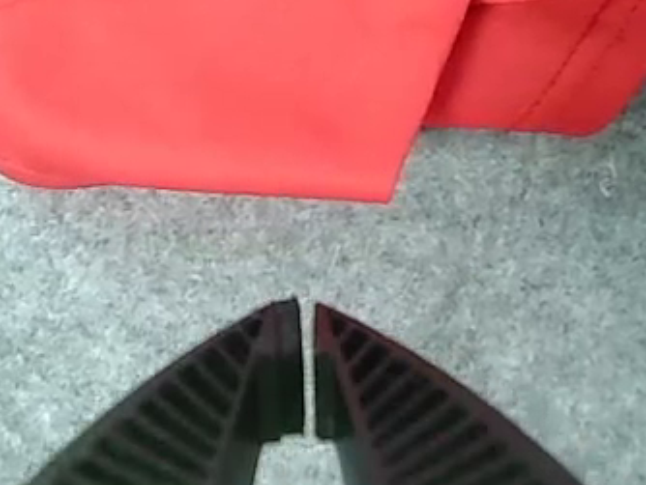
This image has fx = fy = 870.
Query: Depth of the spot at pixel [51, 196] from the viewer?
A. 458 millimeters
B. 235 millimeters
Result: B
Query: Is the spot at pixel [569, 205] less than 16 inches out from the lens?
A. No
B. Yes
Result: B
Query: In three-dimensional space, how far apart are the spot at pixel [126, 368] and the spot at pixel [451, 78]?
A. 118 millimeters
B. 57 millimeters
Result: A
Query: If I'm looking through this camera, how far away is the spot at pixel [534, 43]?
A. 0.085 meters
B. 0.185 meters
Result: B
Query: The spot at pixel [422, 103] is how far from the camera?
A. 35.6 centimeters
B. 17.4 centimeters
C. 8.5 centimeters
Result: B
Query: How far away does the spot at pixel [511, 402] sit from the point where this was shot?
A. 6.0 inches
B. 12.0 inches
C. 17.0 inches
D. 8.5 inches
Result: D
